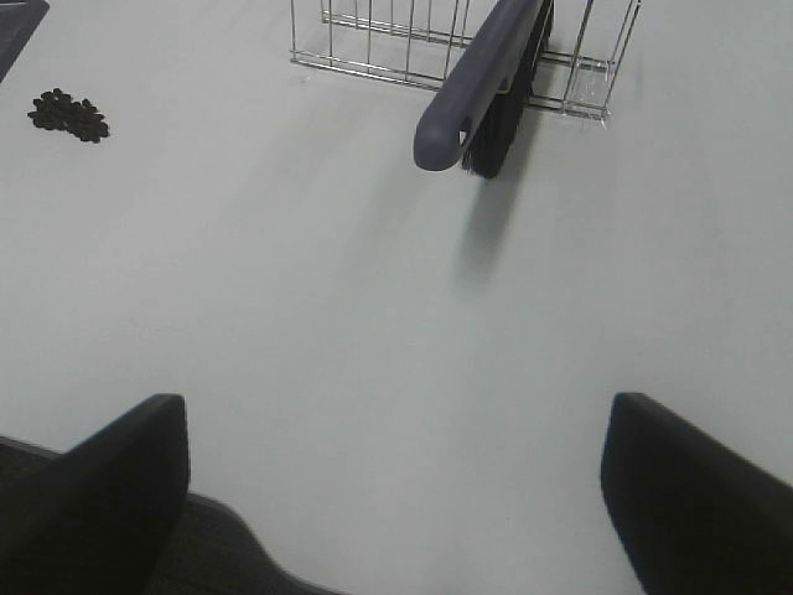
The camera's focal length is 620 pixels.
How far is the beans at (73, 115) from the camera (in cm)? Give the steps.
Real size ≈ 6.8 cm
Edges: (33, 103), (108, 126)
Size in pixels = √((108 - 33)² + (126 - 103)²) = 78 px
Distance = focal length · real size / size in pixels = 620 · 6.8 / 78 = 54.1 cm
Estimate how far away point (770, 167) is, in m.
0.523
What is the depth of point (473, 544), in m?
0.329
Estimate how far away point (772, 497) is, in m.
0.082
